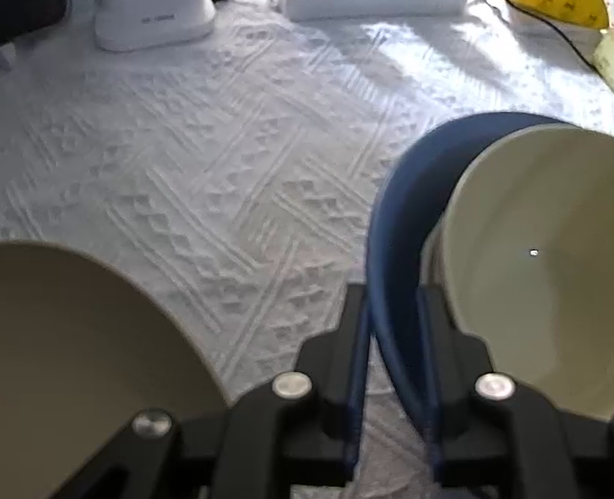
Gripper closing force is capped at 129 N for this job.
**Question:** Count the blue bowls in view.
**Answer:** One

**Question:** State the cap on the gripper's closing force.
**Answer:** 129 N

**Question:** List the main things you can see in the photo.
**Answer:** A blue bowl with a cream bowl inside it, a brownish rounded dish, a white patterned cloth, black gripper jaws and some white objects at the back.

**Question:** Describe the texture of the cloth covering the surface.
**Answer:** It has a raised pattern of diagonal lines and rows of small triangles.

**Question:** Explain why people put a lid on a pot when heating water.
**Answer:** A lid traps heat and steam, so the water boils sooner and less energy is wasted.

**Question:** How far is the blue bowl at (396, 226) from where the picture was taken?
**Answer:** 13.5 centimeters.

